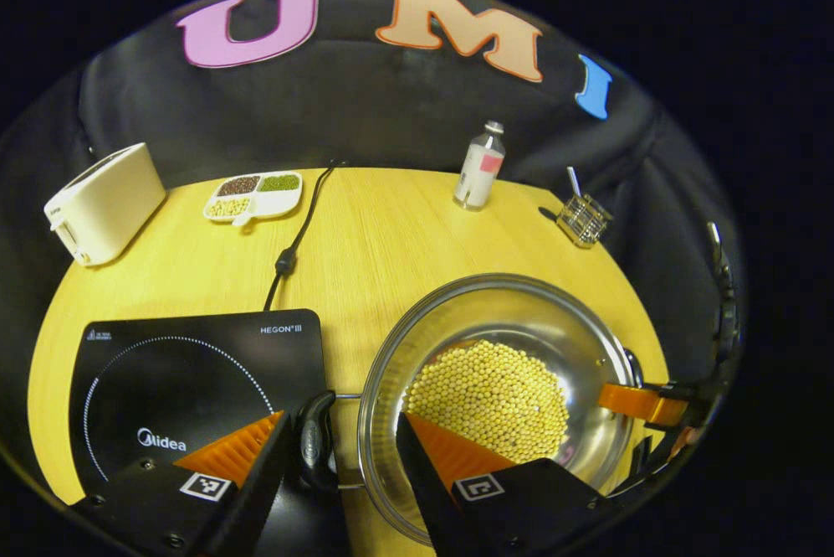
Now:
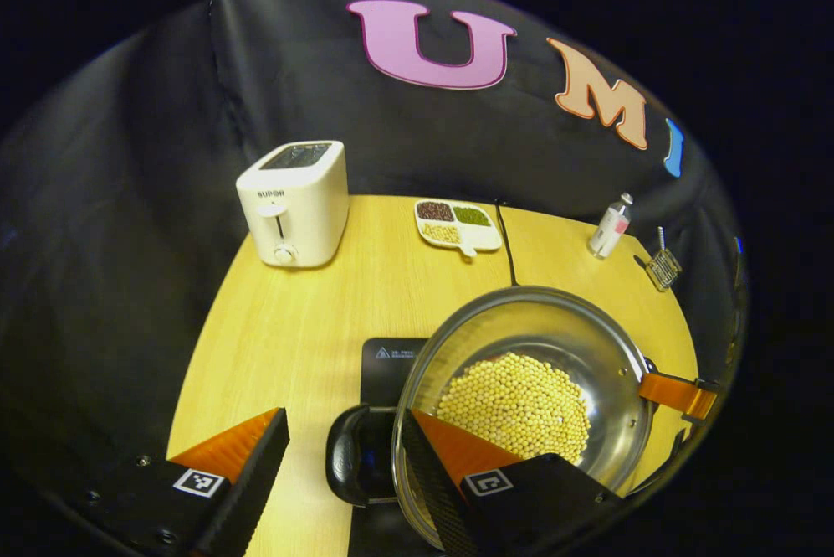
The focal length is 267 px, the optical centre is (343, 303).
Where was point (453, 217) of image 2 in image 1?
[255, 188]
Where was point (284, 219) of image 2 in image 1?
[69, 228]
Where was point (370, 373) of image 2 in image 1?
[83, 350]
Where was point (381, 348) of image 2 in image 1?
[94, 329]
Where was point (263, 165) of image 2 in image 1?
[71, 183]
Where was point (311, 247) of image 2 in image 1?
[98, 247]
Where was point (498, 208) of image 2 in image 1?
[330, 170]
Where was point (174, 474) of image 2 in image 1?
on the gripper
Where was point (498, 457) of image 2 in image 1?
on the gripper
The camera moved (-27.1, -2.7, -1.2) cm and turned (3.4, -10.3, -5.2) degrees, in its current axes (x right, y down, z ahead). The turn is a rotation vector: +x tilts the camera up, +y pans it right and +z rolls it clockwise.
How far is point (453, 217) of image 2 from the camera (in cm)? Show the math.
In image 1: (255, 188)
Lens distortion: too large to triangulate
Depth ≈ 46.6 cm
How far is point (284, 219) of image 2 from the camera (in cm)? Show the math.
In image 1: (69, 228)
Lens distortion: too large to triangulate
Depth ≈ 30.5 cm
